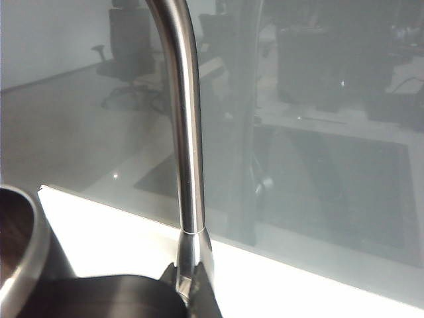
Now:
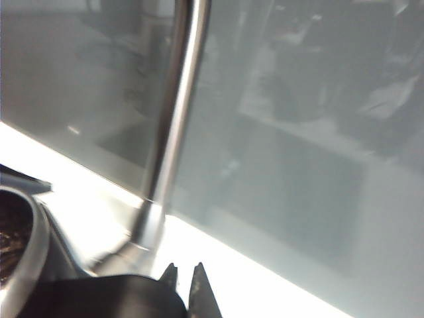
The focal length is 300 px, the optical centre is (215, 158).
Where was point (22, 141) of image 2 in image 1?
[68, 197]
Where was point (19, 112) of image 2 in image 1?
[61, 171]
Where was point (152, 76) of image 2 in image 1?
[170, 109]
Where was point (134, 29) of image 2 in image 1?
[145, 70]
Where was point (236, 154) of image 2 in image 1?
[268, 166]
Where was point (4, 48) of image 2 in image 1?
[38, 116]
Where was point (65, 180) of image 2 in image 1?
[111, 226]
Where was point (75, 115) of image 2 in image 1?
[109, 163]
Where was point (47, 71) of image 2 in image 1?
[78, 128]
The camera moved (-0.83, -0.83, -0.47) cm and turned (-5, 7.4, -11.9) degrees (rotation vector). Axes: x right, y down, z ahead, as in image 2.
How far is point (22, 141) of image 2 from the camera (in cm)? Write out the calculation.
Match in image 1: (68, 197)
Lens distortion: small
With the camera's turn undone = (68, 197) rotated by (5, -7.4, 11.9) degrees = (15, 135)
Parallax in x = 15 − 22 = -7 px, too small to triangulate
Estimated depth ≈ 46.1 cm
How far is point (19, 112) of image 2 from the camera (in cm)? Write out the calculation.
Match in image 1: (61, 171)
Lens distortion: small
With the camera's turn undone = (61, 171) rotated by (5, -7.4, 11.9) degrees = (11, 106)
Parallax in x = 11 − 19 = -8 px, too small to triangulate
Estimated depth ≈ 44.9 cm
